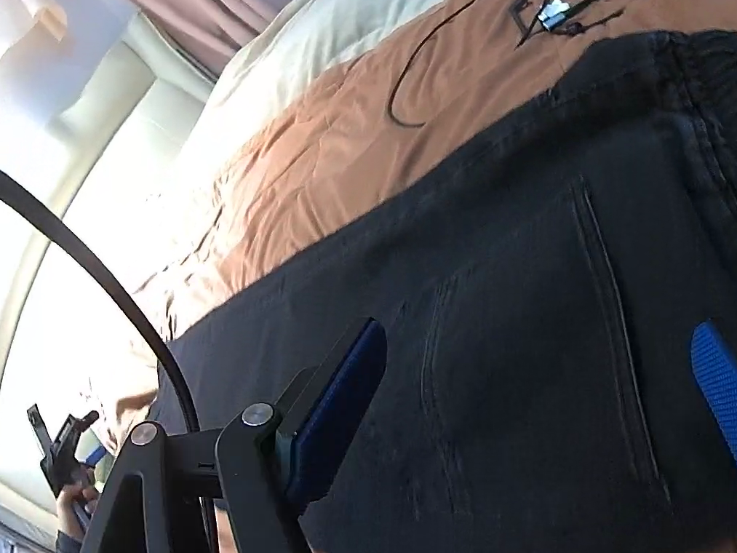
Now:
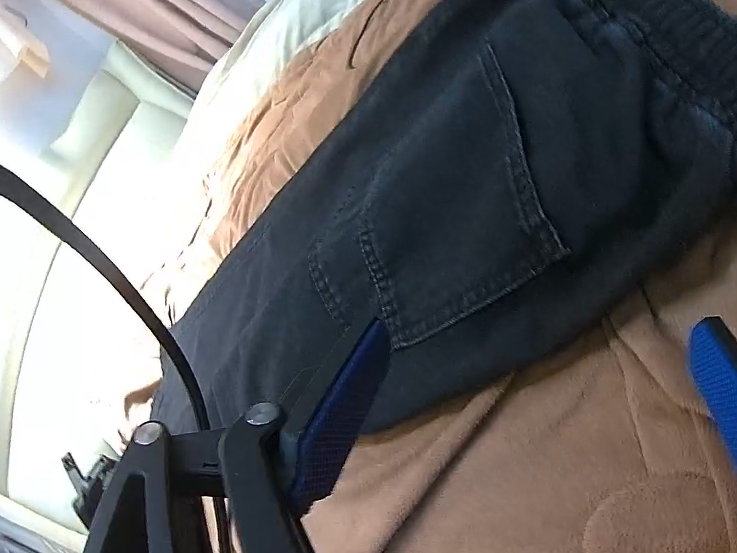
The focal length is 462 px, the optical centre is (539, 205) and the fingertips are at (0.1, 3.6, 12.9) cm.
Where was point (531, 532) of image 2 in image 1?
out of view
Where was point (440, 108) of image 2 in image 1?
[515, 247]
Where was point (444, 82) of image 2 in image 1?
[522, 213]
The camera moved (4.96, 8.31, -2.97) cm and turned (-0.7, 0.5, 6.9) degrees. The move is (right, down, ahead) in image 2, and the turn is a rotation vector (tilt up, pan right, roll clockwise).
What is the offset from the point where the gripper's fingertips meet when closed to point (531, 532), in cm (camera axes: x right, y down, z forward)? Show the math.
Same point in image 1: out of view, so can't triangulate
Depth: about 14.6 cm
Right of the camera: about -0.3 cm
Down from the camera: about 12.7 cm
Offset = (right, down, depth) - fingertips = (-0.3, 12.7, 14.6) - (0.1, 3.6, 12.9) = (-0.4, 9.1, 1.7) cm
Between the fingers? no
